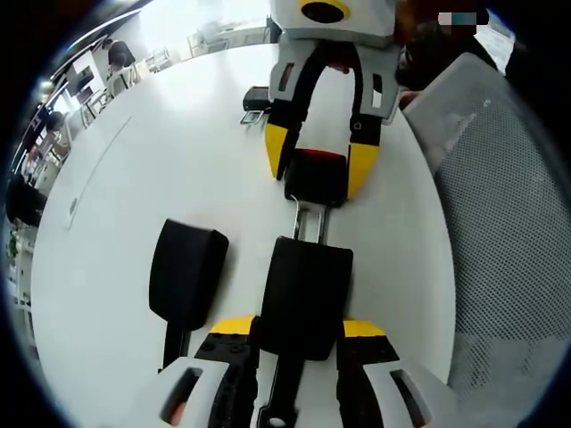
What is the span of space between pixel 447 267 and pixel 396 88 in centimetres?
16.2

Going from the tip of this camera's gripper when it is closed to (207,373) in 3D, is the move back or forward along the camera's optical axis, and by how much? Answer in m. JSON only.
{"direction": "back", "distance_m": 0.069}

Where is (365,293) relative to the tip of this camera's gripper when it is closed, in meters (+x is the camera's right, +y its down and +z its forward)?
(0.050, -0.009, 0.014)

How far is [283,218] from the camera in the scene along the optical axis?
0.15 m

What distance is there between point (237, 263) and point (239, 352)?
8.1 cm

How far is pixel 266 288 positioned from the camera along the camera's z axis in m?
0.11

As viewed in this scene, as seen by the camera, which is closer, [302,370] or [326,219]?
[302,370]

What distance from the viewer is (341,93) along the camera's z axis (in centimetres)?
23.9

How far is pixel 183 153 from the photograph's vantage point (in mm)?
183

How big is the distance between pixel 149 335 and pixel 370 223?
219 mm

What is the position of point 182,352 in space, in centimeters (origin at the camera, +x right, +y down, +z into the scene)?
(-8.7, 9.7, 10.4)

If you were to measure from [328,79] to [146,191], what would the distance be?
0.34 m

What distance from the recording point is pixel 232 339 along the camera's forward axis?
0.237ft

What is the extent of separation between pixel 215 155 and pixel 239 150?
2.7cm

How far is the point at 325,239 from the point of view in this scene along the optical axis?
145 mm

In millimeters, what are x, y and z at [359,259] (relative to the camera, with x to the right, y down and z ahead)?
(50, 25, 139)

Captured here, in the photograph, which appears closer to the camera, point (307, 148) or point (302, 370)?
point (302, 370)

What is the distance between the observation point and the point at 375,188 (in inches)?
6.50

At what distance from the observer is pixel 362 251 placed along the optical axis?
142mm

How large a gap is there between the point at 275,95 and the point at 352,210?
0.385 feet

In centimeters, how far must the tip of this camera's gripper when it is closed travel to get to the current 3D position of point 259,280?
3.9

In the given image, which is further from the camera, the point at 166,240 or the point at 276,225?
the point at 276,225

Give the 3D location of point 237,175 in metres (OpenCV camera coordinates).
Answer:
(-0.054, -0.050, 0.168)

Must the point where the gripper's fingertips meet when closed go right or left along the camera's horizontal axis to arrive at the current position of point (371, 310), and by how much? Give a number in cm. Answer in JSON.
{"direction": "right", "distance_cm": 5.4}

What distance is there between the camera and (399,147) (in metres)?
0.19
